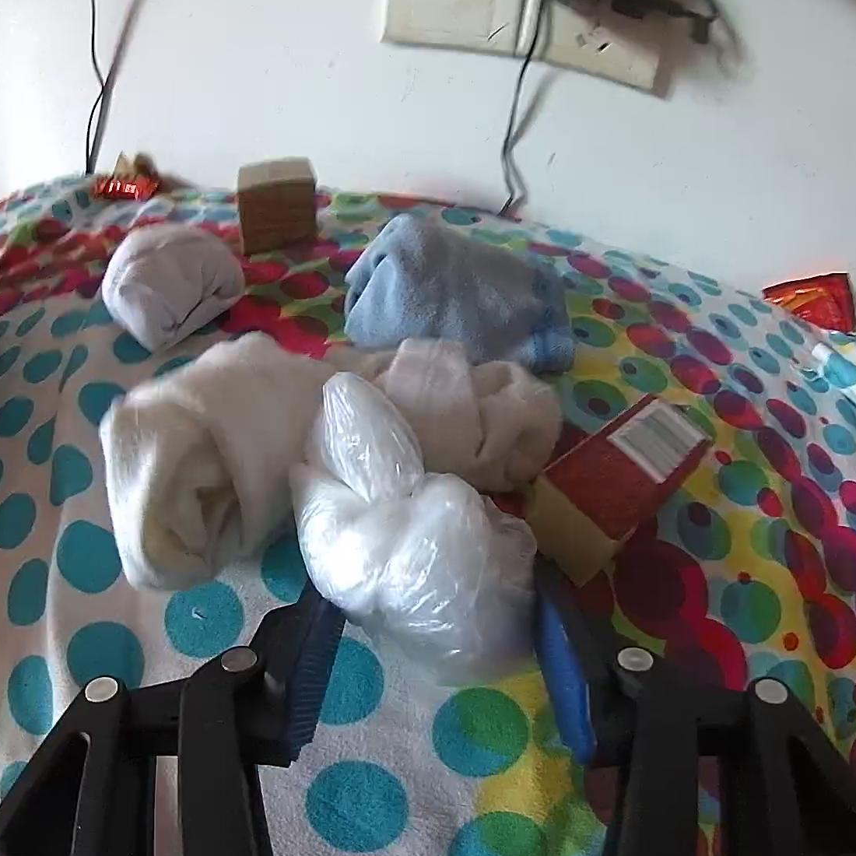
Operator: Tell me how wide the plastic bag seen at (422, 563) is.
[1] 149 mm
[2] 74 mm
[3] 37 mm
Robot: [3] 37 mm
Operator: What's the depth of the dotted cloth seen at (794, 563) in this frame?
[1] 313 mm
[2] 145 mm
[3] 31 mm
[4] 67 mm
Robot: [2] 145 mm
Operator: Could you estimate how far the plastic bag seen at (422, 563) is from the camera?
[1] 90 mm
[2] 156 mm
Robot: [1] 90 mm
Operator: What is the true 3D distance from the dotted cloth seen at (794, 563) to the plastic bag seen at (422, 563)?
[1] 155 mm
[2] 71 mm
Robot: [1] 155 mm
